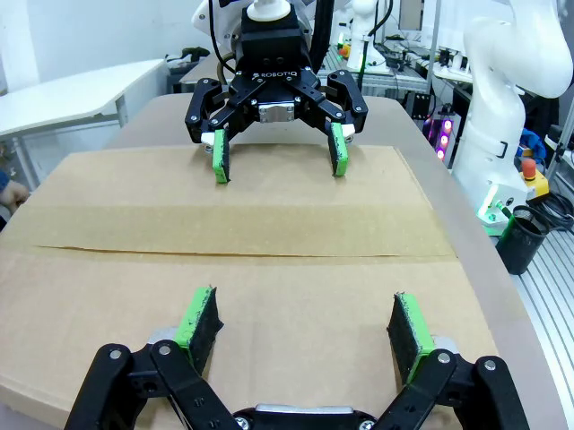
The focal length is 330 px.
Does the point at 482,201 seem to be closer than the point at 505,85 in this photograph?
No

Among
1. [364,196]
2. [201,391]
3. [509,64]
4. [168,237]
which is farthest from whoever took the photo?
[509,64]

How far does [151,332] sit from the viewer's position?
138mm

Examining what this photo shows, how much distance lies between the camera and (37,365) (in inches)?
4.46

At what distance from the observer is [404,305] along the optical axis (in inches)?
4.81

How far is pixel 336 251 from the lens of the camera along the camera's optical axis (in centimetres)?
18.2

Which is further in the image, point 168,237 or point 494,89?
point 494,89

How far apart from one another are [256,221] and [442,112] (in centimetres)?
199.6

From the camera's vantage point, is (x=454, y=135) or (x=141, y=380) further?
(x=454, y=135)

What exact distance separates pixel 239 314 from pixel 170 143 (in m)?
0.449

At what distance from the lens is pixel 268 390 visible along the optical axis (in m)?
0.118

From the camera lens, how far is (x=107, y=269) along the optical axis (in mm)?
168

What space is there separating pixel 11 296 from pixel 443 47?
192.4 cm

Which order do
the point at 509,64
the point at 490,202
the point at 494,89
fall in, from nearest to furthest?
the point at 509,64 → the point at 494,89 → the point at 490,202

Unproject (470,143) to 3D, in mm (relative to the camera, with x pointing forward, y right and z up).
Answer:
(547, 351, 145)

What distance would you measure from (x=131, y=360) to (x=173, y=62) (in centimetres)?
281.5

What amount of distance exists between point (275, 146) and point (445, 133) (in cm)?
191.3

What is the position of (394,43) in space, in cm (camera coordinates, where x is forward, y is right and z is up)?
(202.7, 76.9, 126.9)

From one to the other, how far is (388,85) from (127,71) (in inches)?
44.83

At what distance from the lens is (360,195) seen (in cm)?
22.7

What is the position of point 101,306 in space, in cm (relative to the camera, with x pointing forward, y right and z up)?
(14.7, -9.7, -4.6)

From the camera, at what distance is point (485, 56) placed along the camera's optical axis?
453mm

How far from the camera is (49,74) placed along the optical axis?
1292 millimetres
